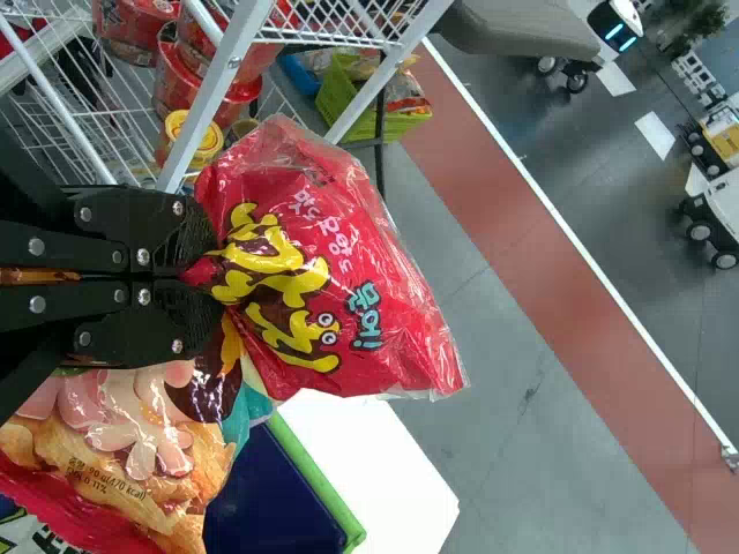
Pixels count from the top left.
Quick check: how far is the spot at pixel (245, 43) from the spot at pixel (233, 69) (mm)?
Measured point to point, the spot at pixel (245, 43) and the spot at pixel (233, 69) are 26 mm apart.
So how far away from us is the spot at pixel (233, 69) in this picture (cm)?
Along the camera's viewing axis, the spot at pixel (233, 69) is 37.5 cm out.
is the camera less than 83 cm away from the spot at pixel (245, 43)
yes
